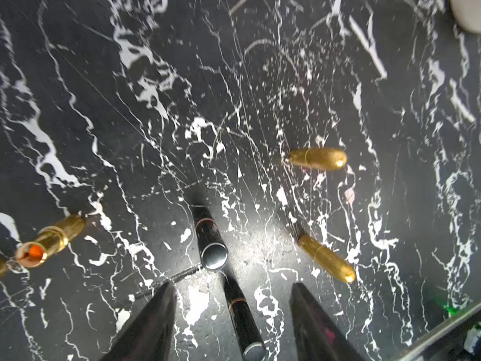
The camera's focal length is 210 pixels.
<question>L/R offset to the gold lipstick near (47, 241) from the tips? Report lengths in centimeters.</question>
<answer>left by 12.9</answer>
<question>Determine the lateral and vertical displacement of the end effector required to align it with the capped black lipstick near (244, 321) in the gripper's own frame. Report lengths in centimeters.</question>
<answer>right by 0.8, down by 10.2</answer>
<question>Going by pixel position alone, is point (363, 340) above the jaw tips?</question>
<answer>no</answer>
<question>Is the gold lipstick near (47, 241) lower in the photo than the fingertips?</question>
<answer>no</answer>
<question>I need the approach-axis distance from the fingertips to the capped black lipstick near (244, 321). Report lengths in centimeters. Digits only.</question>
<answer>4.9</answer>
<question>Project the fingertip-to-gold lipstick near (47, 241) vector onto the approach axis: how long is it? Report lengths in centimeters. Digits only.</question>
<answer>4.8</answer>
